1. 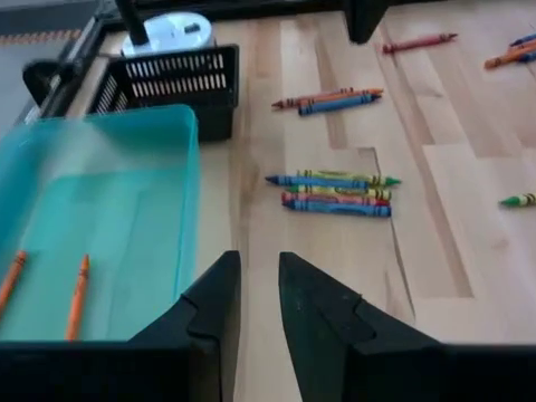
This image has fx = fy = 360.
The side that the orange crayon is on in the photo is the left.
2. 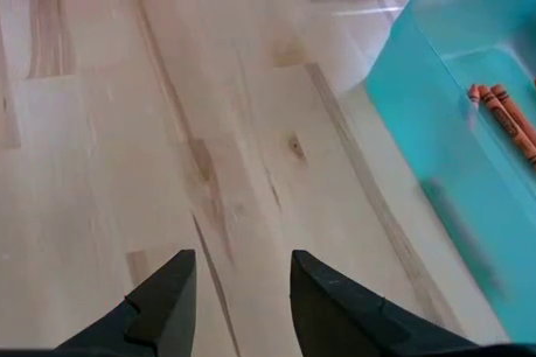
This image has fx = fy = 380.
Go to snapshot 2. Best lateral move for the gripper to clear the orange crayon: left.
